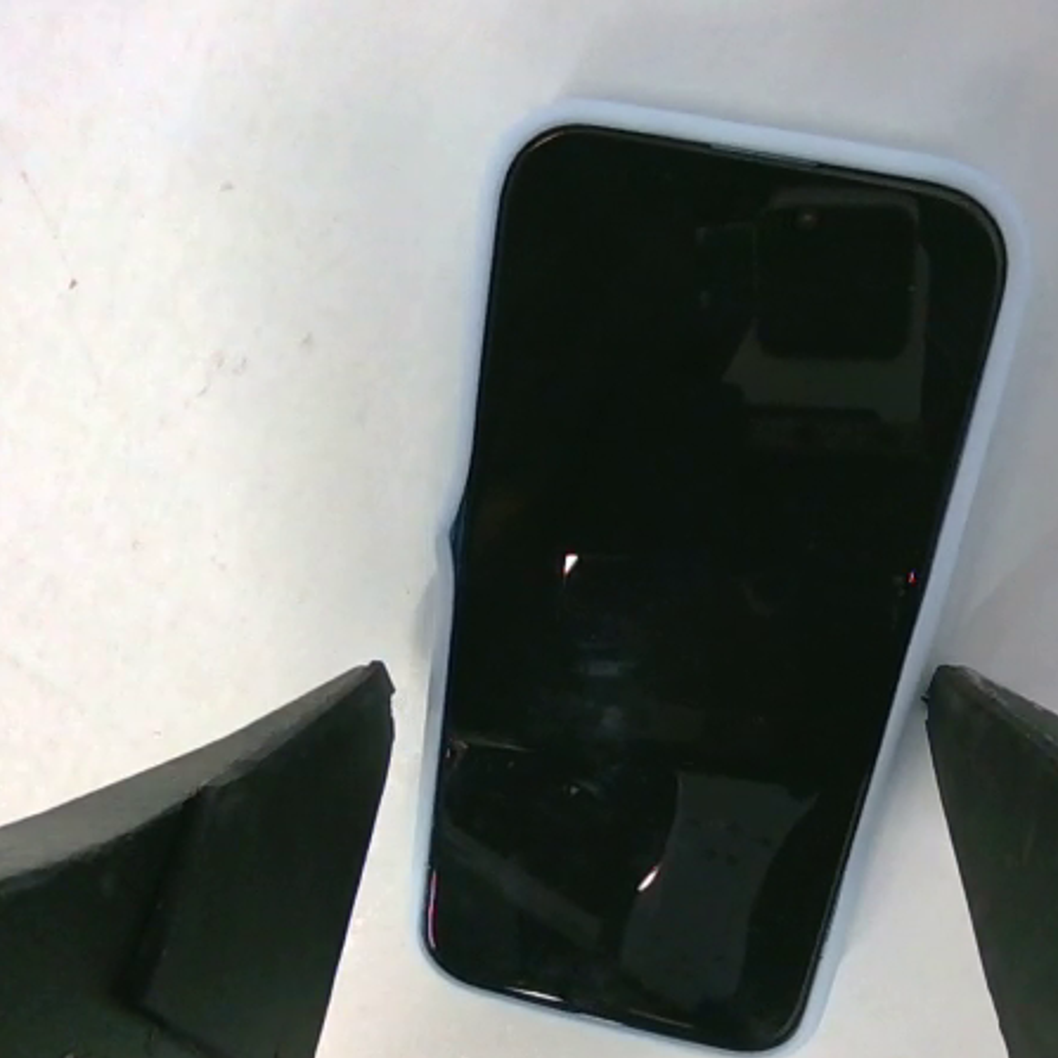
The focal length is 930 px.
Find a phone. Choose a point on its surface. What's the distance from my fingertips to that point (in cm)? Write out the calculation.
Where the fingertips would meet: at (658, 679), depth ≈ 14.9 cm
Phone: at (742, 360), depth ≈ 13.4 cm
Ahead = object depth - fingertip depth = 13.4 - 14.9 = -1.5 cm
Right of the fingertips ≈ 1.2 cm
Down from the fingertips ≈ -4.8 cm
Distance = √(ahead² + right² + down²) = √((-1.5)² + 1.2² + (-4.8)²) = 5.2 cm
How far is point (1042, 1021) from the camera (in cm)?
10.5
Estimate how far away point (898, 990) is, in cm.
17.1
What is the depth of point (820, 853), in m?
0.157
